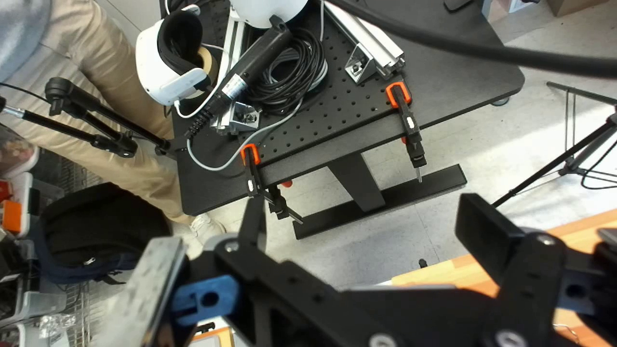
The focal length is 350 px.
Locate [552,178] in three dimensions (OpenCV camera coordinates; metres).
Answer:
(0.702, 0.015, 1.016)

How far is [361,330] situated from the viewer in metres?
0.070

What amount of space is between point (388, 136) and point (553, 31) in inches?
39.64

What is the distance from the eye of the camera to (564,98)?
1.083m

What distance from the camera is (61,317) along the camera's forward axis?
130.4 cm

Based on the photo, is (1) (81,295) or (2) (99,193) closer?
(2) (99,193)

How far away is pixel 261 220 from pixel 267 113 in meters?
0.505

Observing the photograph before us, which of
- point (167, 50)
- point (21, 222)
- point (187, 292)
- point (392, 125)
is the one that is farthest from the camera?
point (21, 222)

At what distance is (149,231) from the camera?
3.935ft

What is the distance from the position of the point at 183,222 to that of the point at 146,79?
759 mm

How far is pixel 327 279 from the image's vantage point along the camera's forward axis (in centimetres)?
112.7

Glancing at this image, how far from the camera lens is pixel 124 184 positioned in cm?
110.5

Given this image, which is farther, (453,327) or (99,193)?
(99,193)

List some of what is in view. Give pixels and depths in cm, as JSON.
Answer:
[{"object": "black table", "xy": [337, 105], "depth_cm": 58.6}]

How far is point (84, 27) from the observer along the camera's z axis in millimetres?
865

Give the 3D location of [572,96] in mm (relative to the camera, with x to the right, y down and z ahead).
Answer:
(804, -234, 1075)

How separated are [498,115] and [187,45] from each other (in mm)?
960

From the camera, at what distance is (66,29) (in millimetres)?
831
